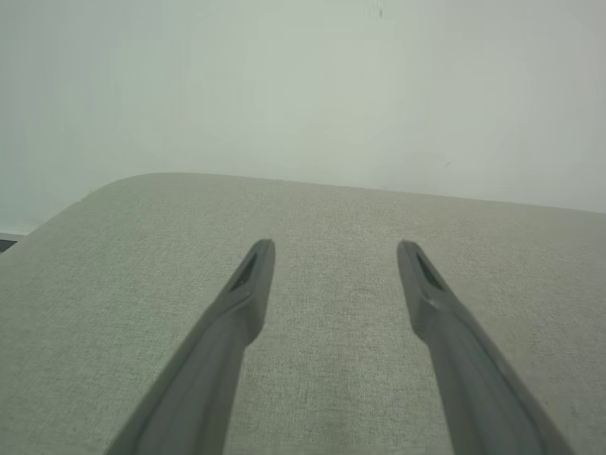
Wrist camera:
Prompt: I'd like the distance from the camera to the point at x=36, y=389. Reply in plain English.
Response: Somewhere near 188mm.

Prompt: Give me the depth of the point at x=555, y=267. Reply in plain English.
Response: Close to 293mm.

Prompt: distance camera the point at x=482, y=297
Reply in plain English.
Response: I'd say 254mm.

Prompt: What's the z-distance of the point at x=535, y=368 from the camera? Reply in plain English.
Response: 199mm.

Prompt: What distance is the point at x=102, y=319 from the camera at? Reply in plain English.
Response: About 232mm.

